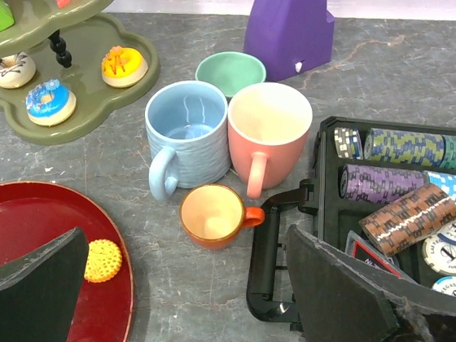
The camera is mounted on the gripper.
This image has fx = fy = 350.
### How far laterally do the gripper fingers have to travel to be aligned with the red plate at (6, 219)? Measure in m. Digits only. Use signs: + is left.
+0.222

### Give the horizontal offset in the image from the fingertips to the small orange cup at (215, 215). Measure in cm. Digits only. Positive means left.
-2.8

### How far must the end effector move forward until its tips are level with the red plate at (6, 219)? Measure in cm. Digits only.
16.8

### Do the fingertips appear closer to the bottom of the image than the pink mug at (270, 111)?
yes

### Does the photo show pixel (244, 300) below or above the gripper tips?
below

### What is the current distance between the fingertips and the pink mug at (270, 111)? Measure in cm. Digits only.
25.9

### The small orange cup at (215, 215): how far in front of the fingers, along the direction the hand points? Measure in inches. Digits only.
4.9

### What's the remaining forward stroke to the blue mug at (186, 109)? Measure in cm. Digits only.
26.7

